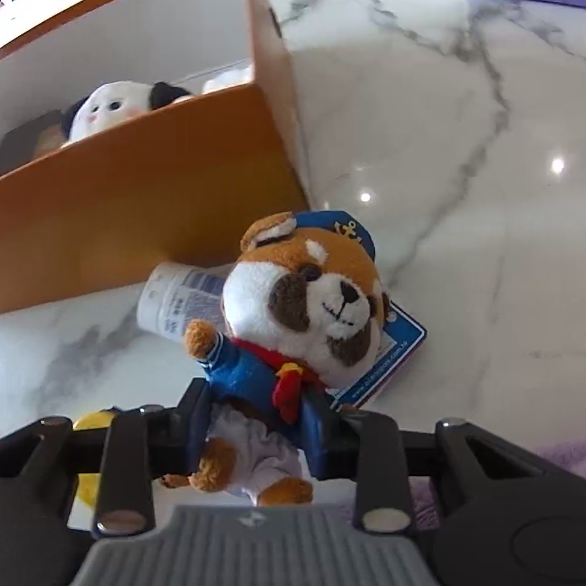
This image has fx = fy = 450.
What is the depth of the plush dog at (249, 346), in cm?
14.3
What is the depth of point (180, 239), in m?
0.246
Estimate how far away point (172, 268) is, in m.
0.249
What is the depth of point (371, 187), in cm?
26.7
